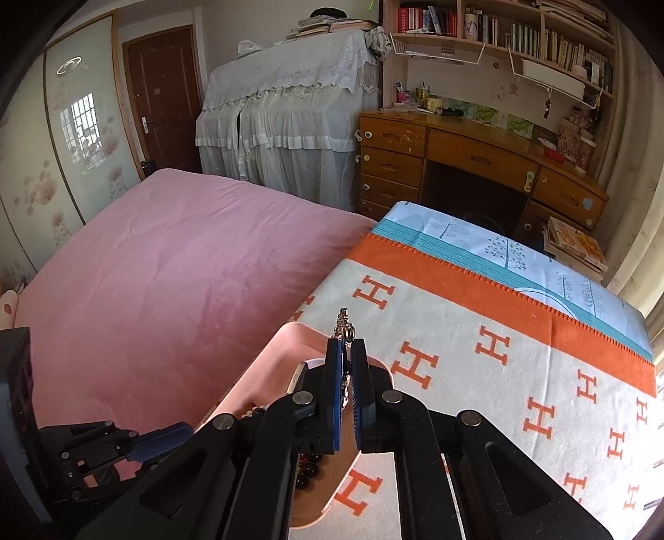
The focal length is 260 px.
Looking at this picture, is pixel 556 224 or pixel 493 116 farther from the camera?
pixel 493 116

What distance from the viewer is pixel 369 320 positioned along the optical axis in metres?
0.311

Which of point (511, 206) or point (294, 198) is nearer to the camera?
point (294, 198)

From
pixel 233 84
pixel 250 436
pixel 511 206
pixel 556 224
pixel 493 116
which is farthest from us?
pixel 233 84

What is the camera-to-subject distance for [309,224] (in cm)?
67.5

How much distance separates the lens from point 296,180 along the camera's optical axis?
140.1cm

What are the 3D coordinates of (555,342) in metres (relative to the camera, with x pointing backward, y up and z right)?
(-0.260, -0.081, 0.299)

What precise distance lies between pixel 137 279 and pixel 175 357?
0.356m

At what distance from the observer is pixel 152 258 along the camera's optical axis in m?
0.633

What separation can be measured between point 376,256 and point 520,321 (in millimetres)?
237

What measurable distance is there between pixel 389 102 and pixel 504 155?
0.749 meters

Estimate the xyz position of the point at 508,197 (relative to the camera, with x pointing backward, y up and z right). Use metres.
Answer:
(-0.888, 0.386, 0.719)

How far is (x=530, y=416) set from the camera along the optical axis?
7.98 inches

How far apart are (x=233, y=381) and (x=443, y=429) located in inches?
16.21

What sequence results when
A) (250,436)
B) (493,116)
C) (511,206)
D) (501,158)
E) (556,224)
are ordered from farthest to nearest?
1. (493,116)
2. (511,206)
3. (501,158)
4. (556,224)
5. (250,436)

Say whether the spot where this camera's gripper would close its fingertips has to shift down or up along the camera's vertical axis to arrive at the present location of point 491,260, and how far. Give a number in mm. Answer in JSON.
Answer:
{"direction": "up", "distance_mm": 79}

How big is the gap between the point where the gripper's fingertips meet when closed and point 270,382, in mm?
162

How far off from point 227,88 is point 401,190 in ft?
5.107

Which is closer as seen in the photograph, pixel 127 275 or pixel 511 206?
pixel 127 275

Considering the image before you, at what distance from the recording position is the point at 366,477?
0.612ft

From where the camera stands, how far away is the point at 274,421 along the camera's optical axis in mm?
67

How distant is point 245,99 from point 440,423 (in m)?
1.895

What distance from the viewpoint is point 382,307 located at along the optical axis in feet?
1.061

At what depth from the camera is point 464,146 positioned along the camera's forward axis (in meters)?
0.851

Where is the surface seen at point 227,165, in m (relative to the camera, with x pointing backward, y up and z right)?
(-1.651, 0.920, -0.893)

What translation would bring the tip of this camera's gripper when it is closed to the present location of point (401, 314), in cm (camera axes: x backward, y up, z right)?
(-18.4, 0.0, 7.2)

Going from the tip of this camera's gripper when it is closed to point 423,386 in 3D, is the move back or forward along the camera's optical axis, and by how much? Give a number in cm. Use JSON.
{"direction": "forward", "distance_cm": 11.8}
